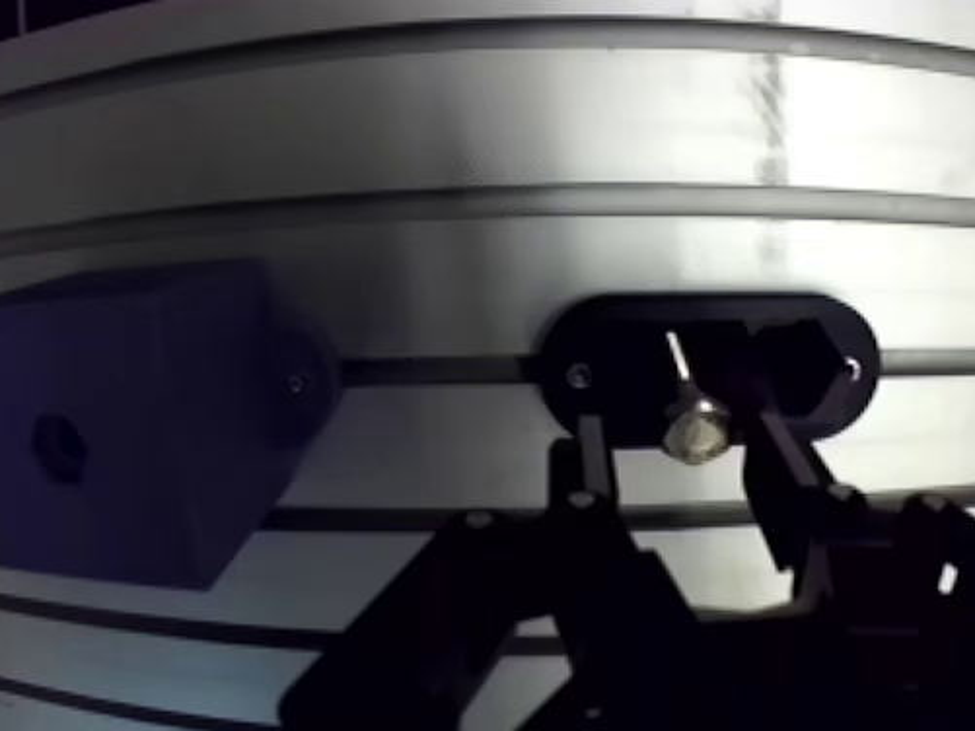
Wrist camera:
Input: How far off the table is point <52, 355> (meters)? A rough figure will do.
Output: ~0.07 metres
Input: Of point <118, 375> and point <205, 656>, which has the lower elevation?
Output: point <205, 656>
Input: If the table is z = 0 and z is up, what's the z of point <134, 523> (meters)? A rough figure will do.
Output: ~0.07 metres
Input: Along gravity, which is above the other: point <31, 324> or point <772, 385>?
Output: point <31, 324>
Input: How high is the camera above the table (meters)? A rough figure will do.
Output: ~0.22 metres
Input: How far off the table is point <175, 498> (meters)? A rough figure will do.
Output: ~0.07 metres
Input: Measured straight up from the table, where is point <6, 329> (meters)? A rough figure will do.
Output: ~0.07 metres
